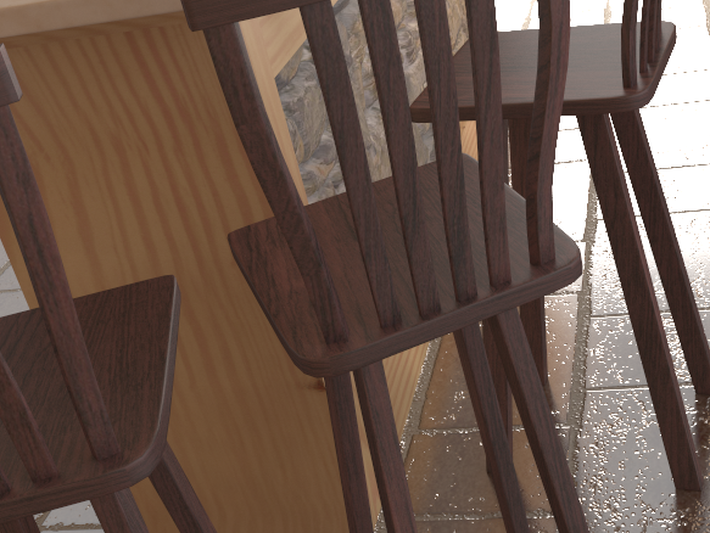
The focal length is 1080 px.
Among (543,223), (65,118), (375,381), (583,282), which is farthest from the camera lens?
(583,282)

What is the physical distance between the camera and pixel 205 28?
40.2 inches

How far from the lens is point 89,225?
6.47 feet

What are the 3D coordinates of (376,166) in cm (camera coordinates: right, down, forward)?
(5, -24, 261)

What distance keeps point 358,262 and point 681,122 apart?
2490mm

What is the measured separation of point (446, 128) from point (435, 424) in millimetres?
1458

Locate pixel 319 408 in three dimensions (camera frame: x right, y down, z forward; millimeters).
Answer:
(-65, 266, 2070)

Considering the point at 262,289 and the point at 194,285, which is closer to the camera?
the point at 262,289

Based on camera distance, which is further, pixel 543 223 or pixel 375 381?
pixel 375 381

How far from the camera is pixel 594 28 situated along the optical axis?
80.7 inches

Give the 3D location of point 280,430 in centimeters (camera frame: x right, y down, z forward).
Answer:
(-14, 31, 212)

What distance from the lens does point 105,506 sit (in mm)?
1294

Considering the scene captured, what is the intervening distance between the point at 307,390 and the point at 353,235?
24.1 inches

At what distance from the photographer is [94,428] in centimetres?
117

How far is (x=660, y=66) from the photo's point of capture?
1819 mm

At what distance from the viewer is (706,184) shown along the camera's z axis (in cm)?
319

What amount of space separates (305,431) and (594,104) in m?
0.84

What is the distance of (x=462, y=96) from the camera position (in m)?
1.89

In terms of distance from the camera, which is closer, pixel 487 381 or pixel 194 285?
pixel 487 381

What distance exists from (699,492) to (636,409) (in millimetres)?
296

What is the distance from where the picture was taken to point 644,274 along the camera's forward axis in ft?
6.40

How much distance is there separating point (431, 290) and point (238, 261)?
371 millimetres

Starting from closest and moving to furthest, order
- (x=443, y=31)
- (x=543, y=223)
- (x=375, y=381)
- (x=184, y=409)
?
1. (x=443, y=31)
2. (x=543, y=223)
3. (x=375, y=381)
4. (x=184, y=409)
